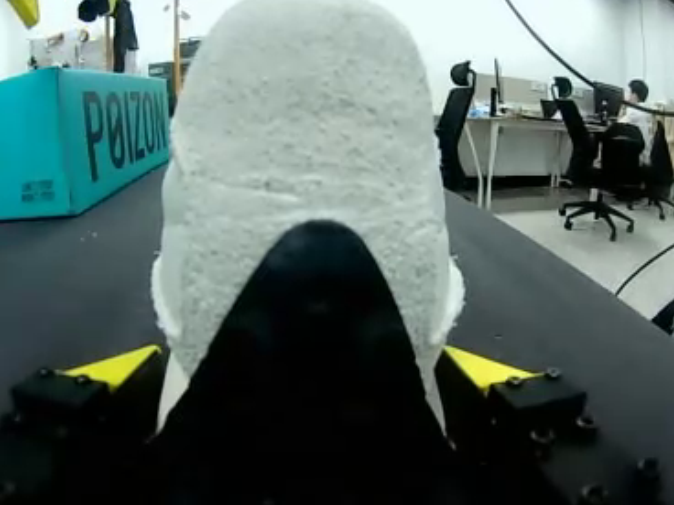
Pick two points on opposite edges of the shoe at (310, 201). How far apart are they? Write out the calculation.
Actual size ≈ 5.8 cm
Edges: (161, 196), (443, 207)
Apparent size = √((443 − 161)² + (207 − 196)²) = 282 px
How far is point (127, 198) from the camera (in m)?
0.426
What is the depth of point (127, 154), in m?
0.497
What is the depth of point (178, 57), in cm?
237.3
